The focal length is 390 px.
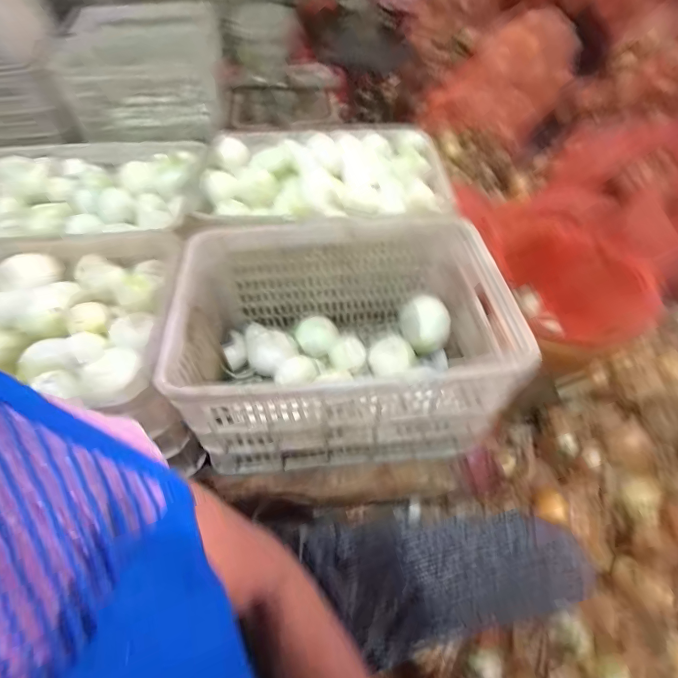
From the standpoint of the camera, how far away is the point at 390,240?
758 millimetres

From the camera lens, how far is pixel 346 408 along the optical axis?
572mm

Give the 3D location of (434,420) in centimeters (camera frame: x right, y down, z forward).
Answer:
(15.7, 13.4, 63.9)

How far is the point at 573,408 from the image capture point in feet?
2.814

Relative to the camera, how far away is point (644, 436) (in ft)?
2.490

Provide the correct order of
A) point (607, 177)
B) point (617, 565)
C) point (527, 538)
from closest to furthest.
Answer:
point (527, 538), point (617, 565), point (607, 177)

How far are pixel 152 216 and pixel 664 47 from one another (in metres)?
1.704

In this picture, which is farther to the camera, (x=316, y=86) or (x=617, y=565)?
(x=316, y=86)

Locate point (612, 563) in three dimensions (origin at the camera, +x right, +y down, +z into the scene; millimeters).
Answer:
(489, 402, 694)

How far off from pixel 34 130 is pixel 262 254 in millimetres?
1234

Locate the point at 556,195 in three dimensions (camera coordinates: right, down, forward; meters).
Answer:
(0.633, -0.417, 1.129)

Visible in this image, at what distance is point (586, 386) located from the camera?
86.6cm

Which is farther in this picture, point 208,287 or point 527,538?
point 208,287

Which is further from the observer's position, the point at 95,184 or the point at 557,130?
the point at 557,130

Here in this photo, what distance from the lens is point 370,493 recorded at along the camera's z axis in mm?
715

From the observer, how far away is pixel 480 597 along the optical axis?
15.81 inches

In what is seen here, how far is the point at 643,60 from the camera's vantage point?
52.17 inches

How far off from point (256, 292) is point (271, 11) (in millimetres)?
1780

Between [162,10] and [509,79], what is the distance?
5.121ft

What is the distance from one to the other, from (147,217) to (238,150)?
27.6 cm

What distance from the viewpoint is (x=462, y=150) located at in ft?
4.674

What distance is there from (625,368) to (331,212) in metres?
0.750

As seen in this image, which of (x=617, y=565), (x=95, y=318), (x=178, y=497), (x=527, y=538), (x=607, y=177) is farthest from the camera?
(x=607, y=177)
